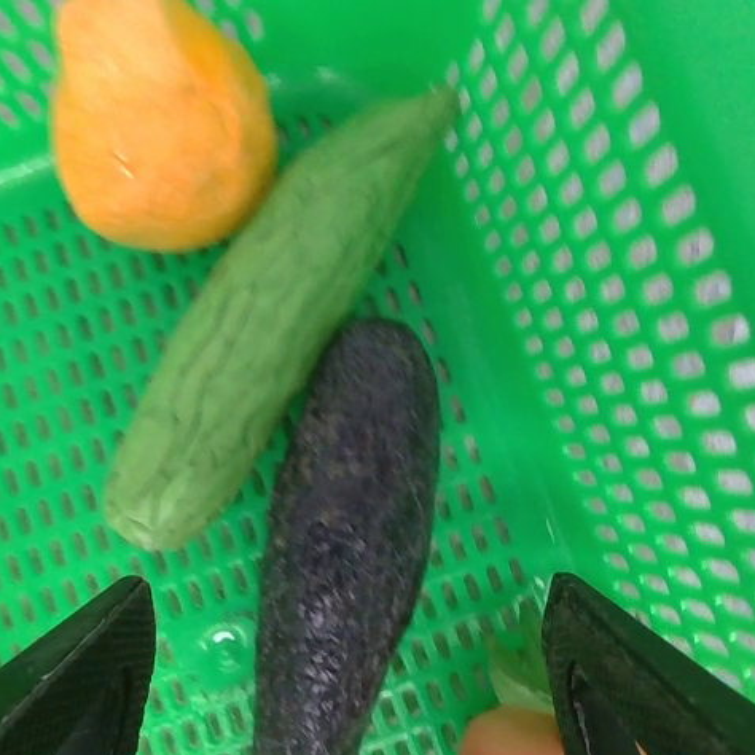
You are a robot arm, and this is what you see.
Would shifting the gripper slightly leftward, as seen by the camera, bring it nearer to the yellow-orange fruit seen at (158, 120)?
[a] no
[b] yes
[b]
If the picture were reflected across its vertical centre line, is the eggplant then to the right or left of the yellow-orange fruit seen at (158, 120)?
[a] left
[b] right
[a]
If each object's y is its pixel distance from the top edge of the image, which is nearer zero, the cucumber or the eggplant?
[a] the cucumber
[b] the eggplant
[a]
